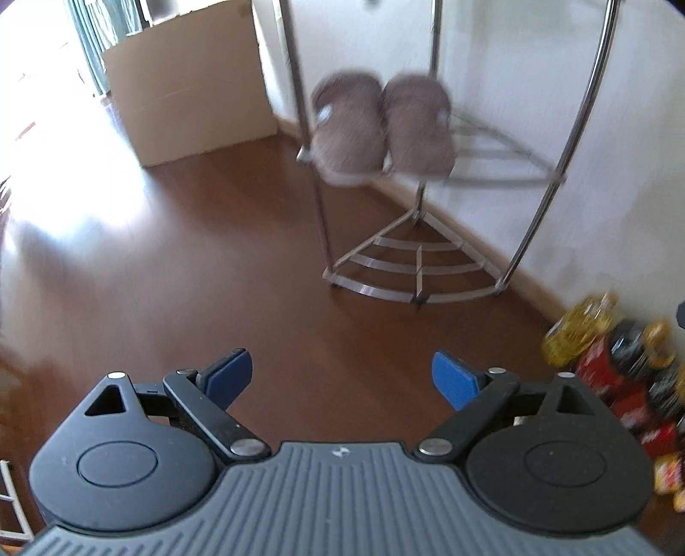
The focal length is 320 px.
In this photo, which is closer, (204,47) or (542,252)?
(542,252)

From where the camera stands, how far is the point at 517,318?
0.796m

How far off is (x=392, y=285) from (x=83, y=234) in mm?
1441

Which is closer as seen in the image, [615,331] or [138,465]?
[138,465]

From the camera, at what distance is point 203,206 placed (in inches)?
44.29

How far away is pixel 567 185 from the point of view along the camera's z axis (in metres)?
0.537

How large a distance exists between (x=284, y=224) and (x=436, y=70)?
0.677 meters

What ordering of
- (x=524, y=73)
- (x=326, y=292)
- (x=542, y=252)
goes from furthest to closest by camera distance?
(x=326, y=292)
(x=542, y=252)
(x=524, y=73)

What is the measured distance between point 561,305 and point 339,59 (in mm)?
979

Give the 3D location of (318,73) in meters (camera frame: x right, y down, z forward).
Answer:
(-0.102, -0.732, 0.936)

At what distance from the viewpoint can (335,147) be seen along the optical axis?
0.443 m

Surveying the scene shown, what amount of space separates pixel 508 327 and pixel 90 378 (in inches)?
51.08

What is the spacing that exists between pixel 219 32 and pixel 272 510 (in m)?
1.463

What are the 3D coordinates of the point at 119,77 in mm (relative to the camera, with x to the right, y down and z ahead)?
(-1077, -973, 970)

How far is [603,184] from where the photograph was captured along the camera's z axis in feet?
1.513

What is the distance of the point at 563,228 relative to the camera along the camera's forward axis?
2.002 ft

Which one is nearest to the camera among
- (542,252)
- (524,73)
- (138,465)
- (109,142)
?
(138,465)

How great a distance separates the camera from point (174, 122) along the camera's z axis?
3.996ft

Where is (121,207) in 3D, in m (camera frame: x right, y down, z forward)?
(-1.063, -0.355, 1.195)

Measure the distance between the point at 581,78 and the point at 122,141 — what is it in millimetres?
2370

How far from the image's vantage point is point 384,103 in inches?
18.20

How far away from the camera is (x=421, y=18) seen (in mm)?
526
